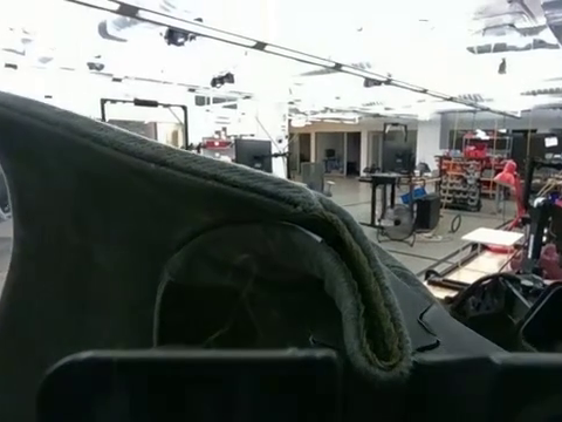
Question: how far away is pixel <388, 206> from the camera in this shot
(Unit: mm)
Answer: 5114 mm

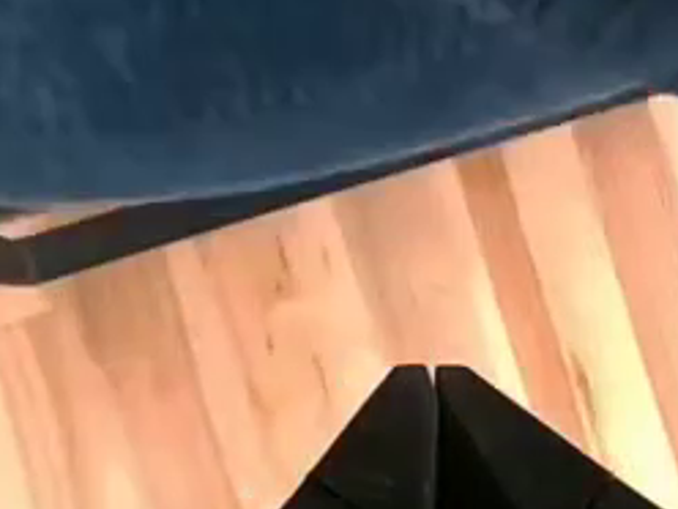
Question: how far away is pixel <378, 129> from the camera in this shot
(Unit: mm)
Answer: 140 mm

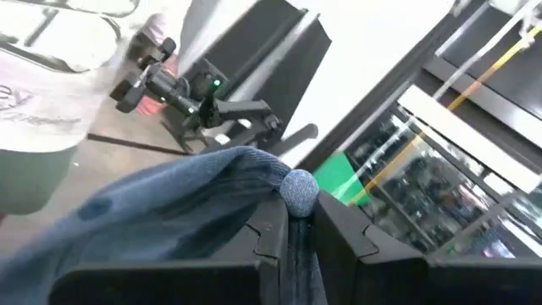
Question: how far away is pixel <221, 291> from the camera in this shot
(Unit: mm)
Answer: 36 mm

